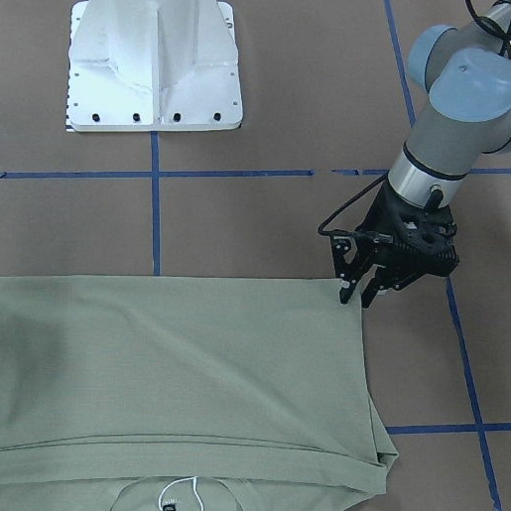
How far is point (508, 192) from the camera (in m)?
1.017
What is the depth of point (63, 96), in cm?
105.1
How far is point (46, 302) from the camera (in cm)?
89.4
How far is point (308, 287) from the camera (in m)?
0.917
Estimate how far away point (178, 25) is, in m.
0.953
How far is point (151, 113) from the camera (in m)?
1.017
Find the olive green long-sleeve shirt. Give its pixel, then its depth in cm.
(231, 410), 84.4 cm
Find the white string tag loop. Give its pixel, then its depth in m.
(168, 510), 0.790 m
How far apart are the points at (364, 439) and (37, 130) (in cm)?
65.0
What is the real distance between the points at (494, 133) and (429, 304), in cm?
29.1
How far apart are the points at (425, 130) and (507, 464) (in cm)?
42.0
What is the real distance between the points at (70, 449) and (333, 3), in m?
0.884
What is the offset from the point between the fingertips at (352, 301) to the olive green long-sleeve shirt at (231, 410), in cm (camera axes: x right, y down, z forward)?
-16.3, 13.9, -6.3
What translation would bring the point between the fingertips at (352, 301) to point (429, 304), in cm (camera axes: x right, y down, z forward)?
10.8, 0.3, 2.1
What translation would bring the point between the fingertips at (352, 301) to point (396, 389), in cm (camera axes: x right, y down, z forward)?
5.0, 11.5, -3.0
